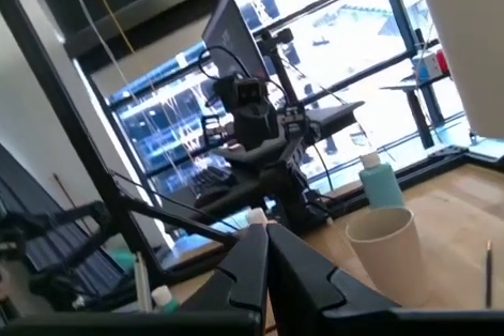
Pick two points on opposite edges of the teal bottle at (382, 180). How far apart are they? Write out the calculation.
Real size ~ 4.9 cm
Edges: (363, 187), (395, 176)
Size in pixels = sqrt((395 - 363)**2 + (187 - 176)**2) = 34 px
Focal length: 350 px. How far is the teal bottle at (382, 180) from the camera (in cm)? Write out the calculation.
Depth = focal length * real size / size in pixels = 350 * 4.9 / 34 = 50.4 cm
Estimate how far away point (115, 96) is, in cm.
374.4
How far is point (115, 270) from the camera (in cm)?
345.8
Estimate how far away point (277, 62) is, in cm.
147.1
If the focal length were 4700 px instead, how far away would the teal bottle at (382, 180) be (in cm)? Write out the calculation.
Depth = focal length * real size / size in pixels = 4700 * 4.9 / 34 = 677.4 cm
